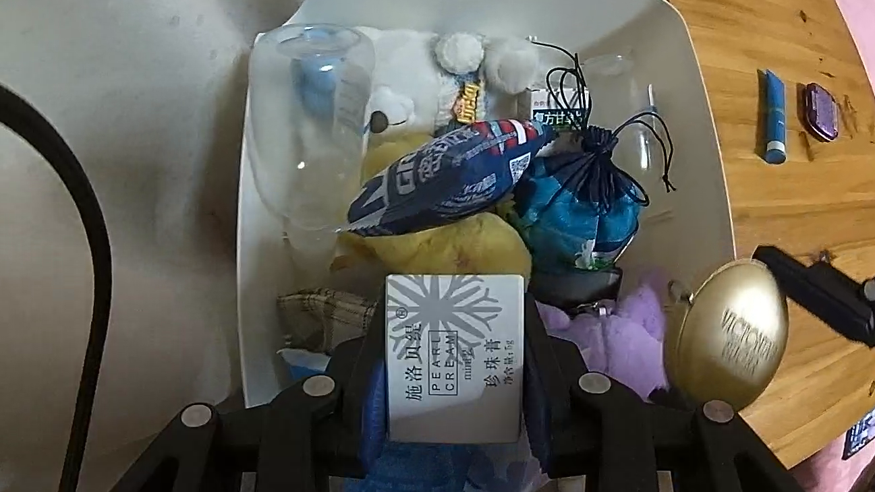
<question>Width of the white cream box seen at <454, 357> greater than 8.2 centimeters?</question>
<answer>no</answer>
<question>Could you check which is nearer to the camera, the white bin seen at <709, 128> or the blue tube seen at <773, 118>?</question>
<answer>The white bin, by the look of it.</answer>
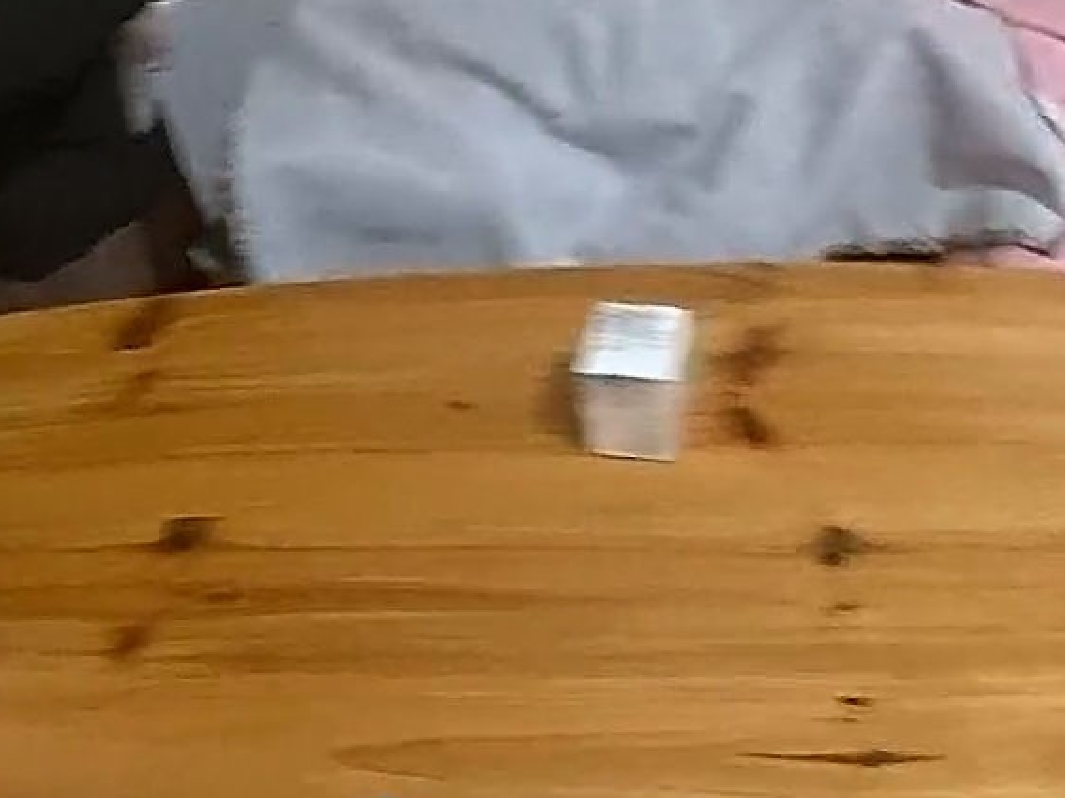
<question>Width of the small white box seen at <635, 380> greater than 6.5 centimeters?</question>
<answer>no</answer>
